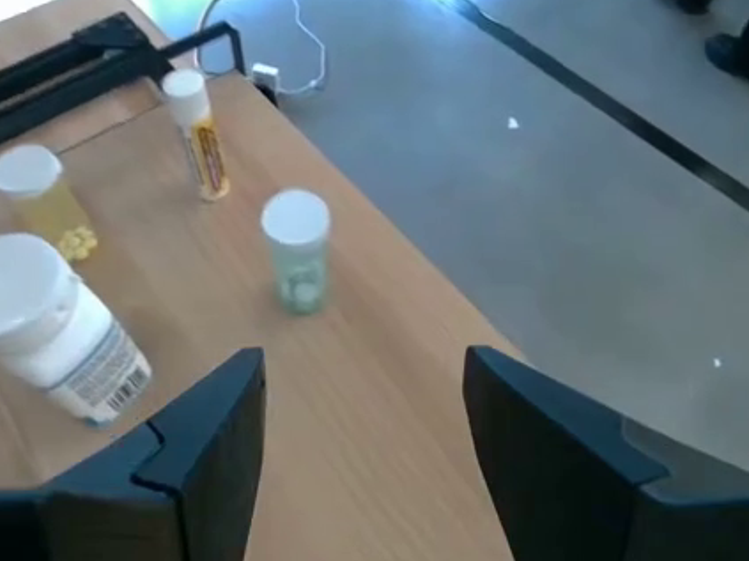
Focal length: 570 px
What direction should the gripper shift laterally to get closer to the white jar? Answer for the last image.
Left.
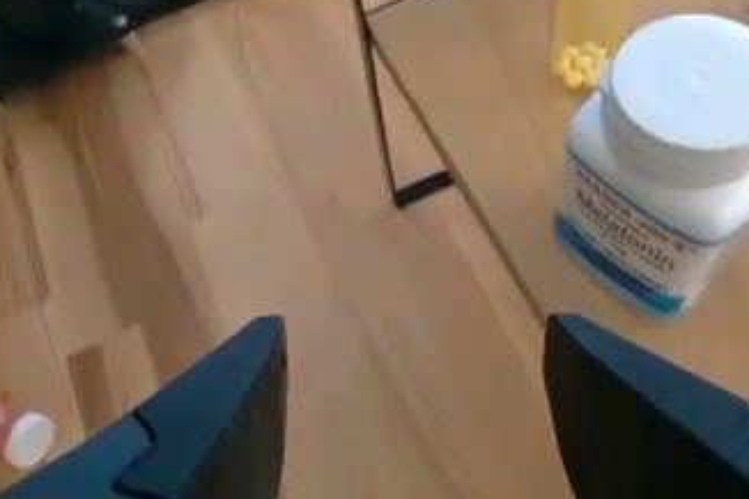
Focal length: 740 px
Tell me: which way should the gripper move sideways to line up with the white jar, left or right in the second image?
Right.
